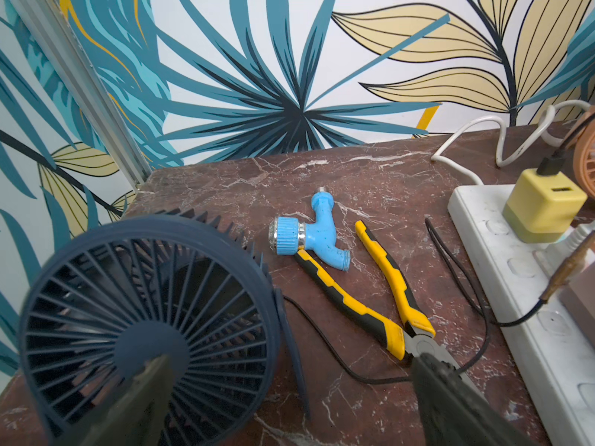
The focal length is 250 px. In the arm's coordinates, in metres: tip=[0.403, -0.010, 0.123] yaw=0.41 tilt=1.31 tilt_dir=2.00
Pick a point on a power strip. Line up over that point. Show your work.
Power strip: pixel (560, 367)
Going straight down, the gripper lands at: (307, 433)
Error right in the picture ≈ 0.161 m
Error up in the picture ≈ 0.021 m
Picture right, in the arm's axes = (cos(yaw), sin(yaw)) = (cos(0.41), sin(0.41)) = (0.917, 0.399)
Picture up, in the arm's axes = (-sin(yaw), cos(yaw)) = (-0.399, 0.917)
Move = error right × picture right + error up × picture up = 0.161 × (0.917, 0.399) + 0.021 × (-0.399, 0.917) = (0.139, 0.083) m
Goal = tip + move = (0.403, -0.010) + (0.139, 0.083) = (0.542, 0.073) m
Length of the move = √(0.139² + 0.083²) = 0.162 m
Lined up already (within 0.02 m)? 0.162 ≥ 0.02, so no
